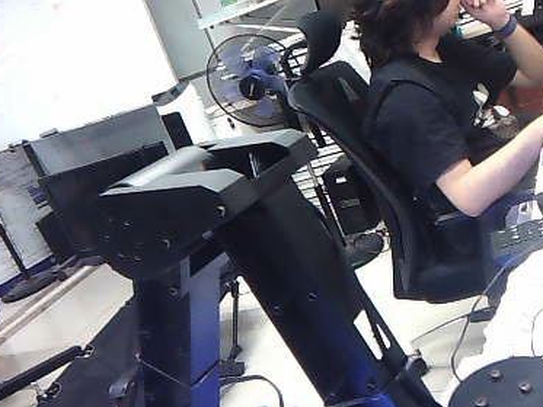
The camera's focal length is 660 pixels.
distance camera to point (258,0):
11 ft
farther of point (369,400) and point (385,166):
point (385,166)
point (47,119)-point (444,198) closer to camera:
point (444,198)
